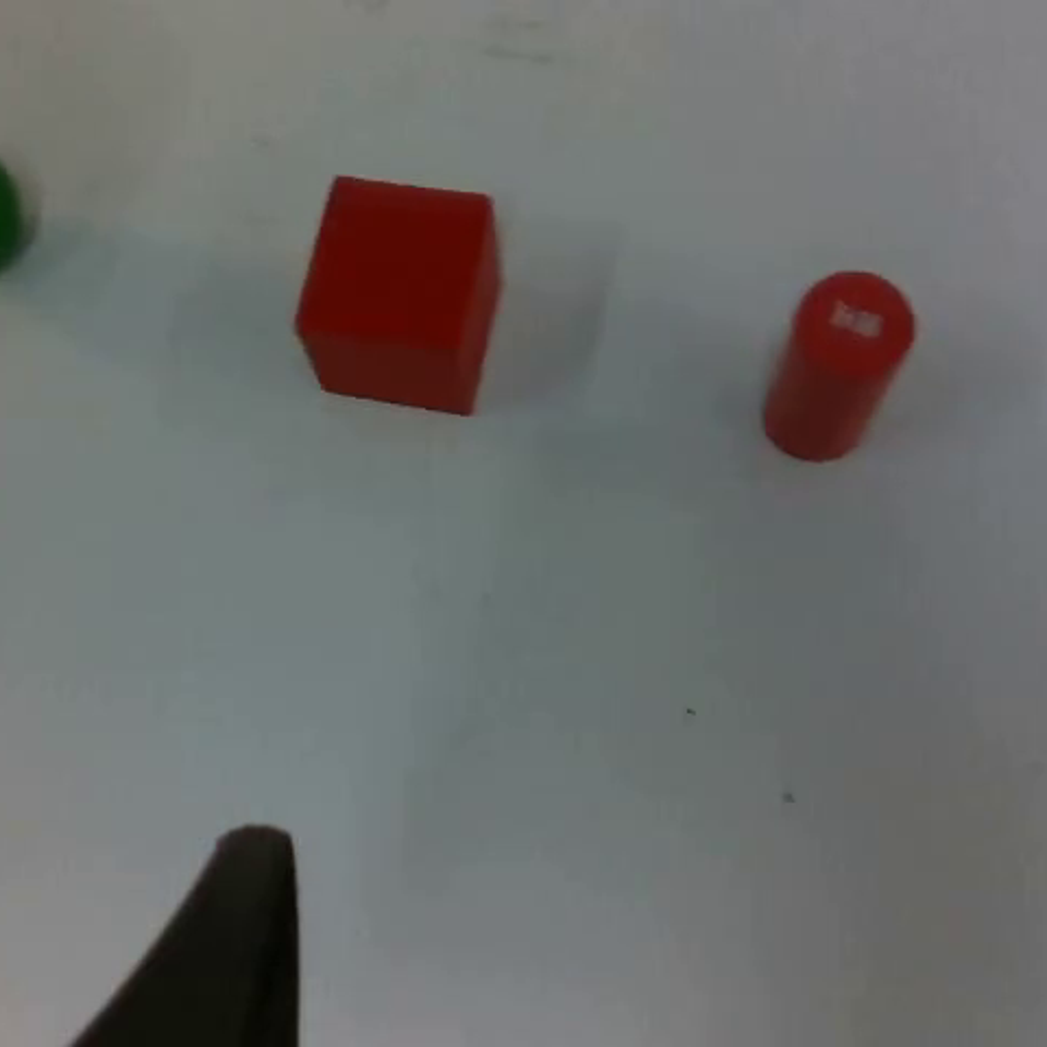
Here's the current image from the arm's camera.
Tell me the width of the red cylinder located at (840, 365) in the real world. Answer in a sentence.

The width of the red cylinder located at (840, 365) is 0.029 metres.

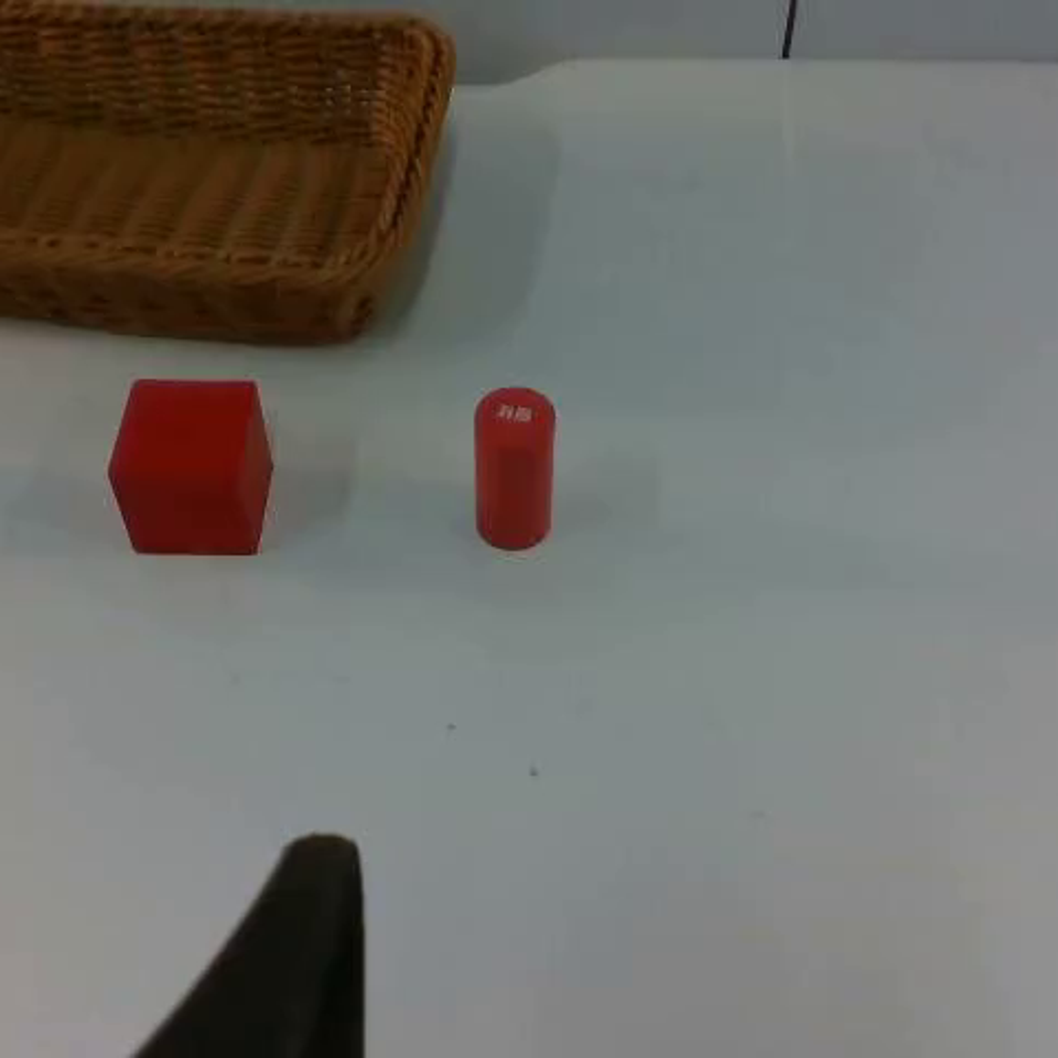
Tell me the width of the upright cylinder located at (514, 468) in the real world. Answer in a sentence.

The width of the upright cylinder located at (514, 468) is 0.029 metres.

